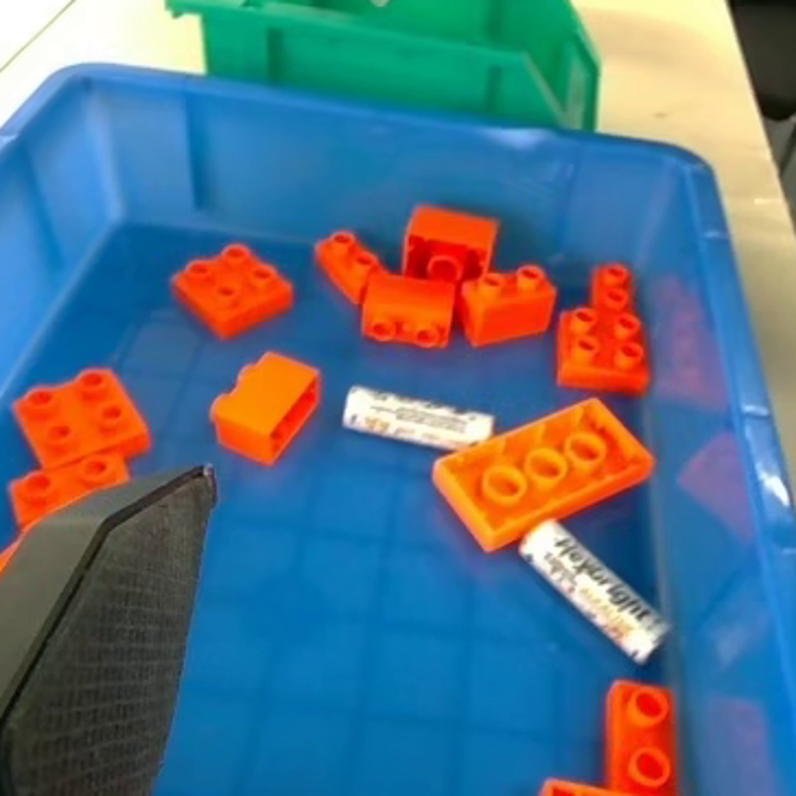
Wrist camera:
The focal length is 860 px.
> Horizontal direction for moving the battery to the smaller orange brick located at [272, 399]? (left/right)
left
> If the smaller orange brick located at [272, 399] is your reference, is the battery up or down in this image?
down
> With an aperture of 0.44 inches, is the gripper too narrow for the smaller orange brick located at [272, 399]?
yes
